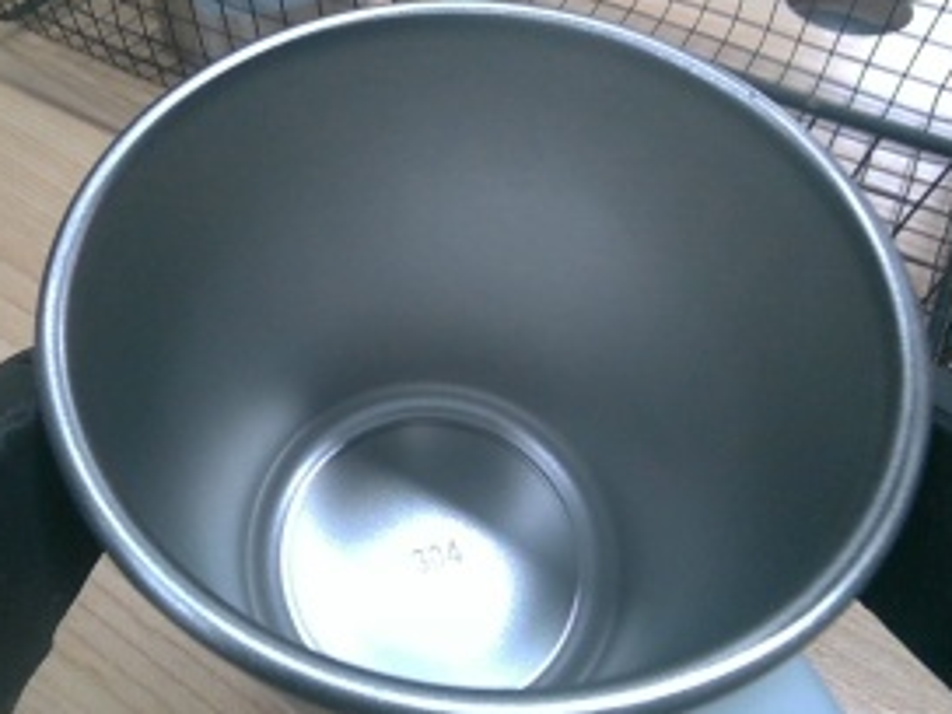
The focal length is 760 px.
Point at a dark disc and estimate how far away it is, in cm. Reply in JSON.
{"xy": [848, 1], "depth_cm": 31.9}
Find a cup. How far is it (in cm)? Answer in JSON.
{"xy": [488, 337], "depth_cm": 12.5}
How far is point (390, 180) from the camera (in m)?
0.105
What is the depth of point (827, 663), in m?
0.165
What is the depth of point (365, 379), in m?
0.130
